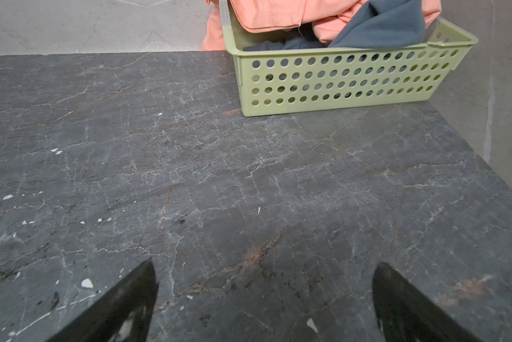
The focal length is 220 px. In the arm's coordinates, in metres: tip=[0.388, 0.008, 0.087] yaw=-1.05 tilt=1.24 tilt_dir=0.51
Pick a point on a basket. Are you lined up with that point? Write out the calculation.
Basket: pixel (332, 78)
Going straight down, the gripper lands at: (258, 311)
Gap right in the image ≈ 0.082 m
Gap up in the image ≈ 0.199 m
Image right, in the arm's axes = (cos(yaw), sin(yaw)) = (cos(-1.05), sin(-1.05)) = (0.498, -0.867)
Image up, in the arm's axes = (-sin(yaw), cos(yaw)) = (0.867, 0.498)
Move = gap right · image right + gap up · image up = 0.082 · (0.498, -0.867) + 0.199 · (0.867, 0.498) = (0.213, 0.028) m
New position = tip + move = (0.388, 0.008) + (0.213, 0.028) = (0.601, 0.036) m
Length of the move = √(0.213² + 0.028²) = 0.215 m
Lined up (within 0.02 m)? 0.215 ≥ 0.02, so no
